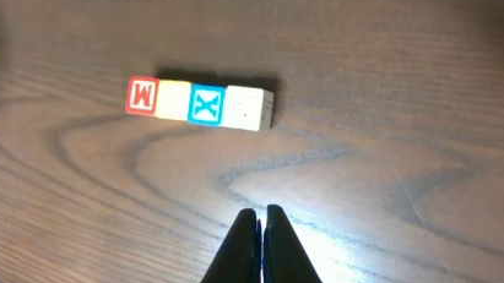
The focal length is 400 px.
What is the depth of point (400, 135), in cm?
28.8
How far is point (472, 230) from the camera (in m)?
0.265
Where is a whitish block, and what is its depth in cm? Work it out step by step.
Pixel: (248, 101)
Endpoints: (245, 129), (250, 88)
Apparent size = sqrt((250 - 245)^2 + (129 - 88)^2) = 41 px
Actual size ≈ 3.1 cm
Distance from the camera = focal length * actual size / apparent size = 400 * 3.1 / 41 = 30.2 cm
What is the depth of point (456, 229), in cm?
26.9
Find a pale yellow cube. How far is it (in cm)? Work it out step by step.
Pixel: (174, 91)
Endpoints: (170, 119), (175, 82)
Apparent size = sqrt((175 - 170)^2 + (119 - 82)^2) = 37 px
Actual size ≈ 3.1 cm
Distance from the camera = focal length * actual size / apparent size = 400 * 3.1 / 37 = 33.5 cm
